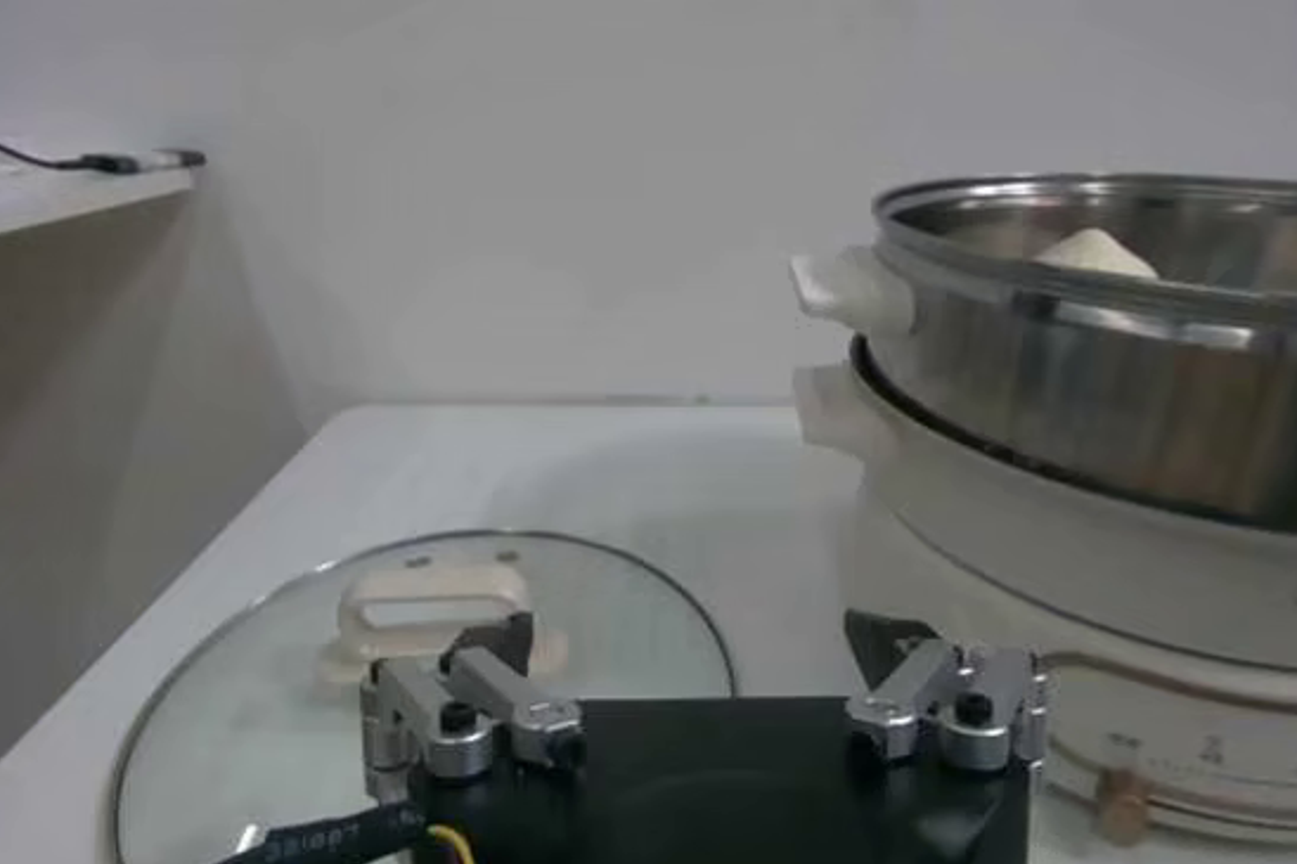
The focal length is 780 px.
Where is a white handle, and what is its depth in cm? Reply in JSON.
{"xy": [850, 292], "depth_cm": 32.2}
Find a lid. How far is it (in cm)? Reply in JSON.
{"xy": [242, 753], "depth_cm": 34.7}
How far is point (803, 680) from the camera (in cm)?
39.1
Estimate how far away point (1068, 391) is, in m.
0.26
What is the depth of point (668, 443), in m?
0.63
